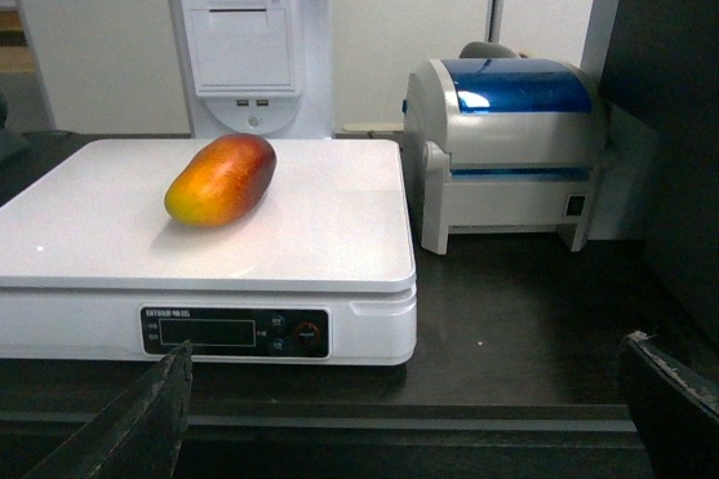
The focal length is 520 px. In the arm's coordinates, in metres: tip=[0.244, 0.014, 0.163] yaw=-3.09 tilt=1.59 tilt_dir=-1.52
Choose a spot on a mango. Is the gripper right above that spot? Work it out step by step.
Mango: pixel (221, 178)
Going straight down, the gripper lands: below the image
Gap right in the image ≈ -0.107 m
Gap up in the image ≈ 0.285 m
Image right, in the arm's axes = (cos(yaw), sin(yaw)) = (cos(-3.09), sin(-3.09)) = (-0.999, -0.052)
Image up, in the arm's axes = (-sin(yaw), cos(yaw)) = (0.052, -0.999)
Move = gap right × image right + gap up × image up = -0.107 × (-0.999, -0.052) + 0.285 × (0.052, -0.999) = (0.122, -0.279) m
New position = tip + move = (0.244, 0.014) + (0.122, -0.279) = (0.366, -0.265) m
Length of the move = √(0.122² + (-0.279)²) = 0.305 m
Lined up (within 0.02 m)? 0.305 ≥ 0.02, so no
